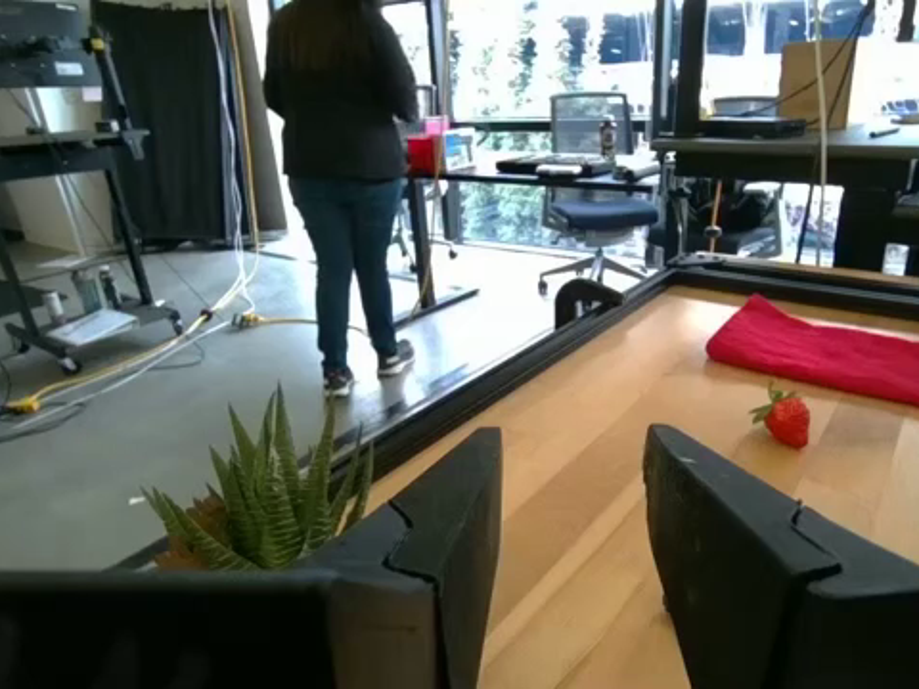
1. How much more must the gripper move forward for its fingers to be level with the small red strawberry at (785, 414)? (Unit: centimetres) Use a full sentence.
Only counting the approach direction, the small red strawberry at (785, 414) is forward of the fingertip plane by 31.7 centimetres.
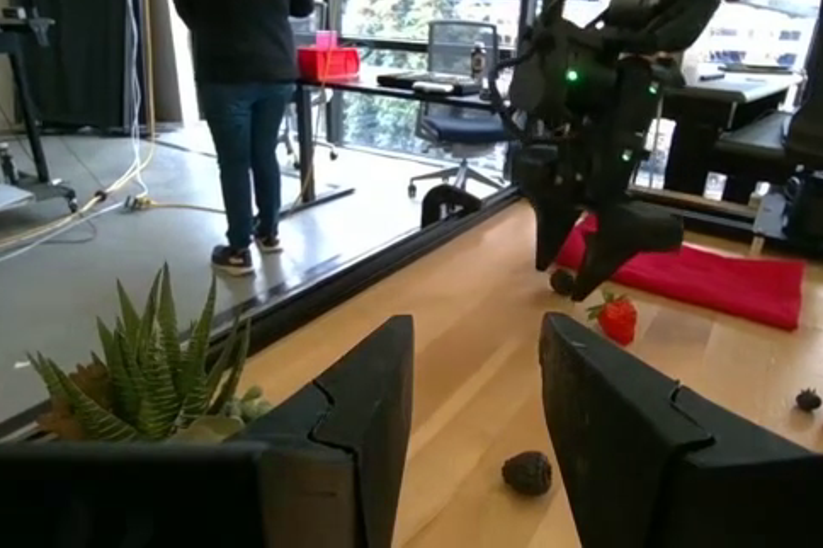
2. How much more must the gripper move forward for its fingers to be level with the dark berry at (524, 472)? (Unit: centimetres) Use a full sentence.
Only counting the approach direction, the dark berry at (524, 472) is forward of the fingertip plane by 15.7 centimetres.
